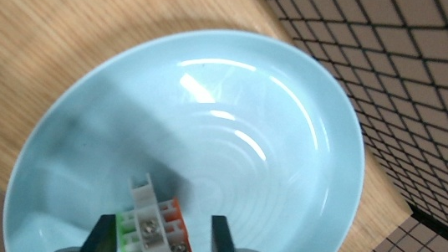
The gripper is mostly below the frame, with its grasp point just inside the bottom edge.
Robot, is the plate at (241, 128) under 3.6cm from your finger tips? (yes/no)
No.

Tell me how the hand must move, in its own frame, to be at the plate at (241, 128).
Right 4.0cm, then up 5.8cm, then forward 0.9cm.

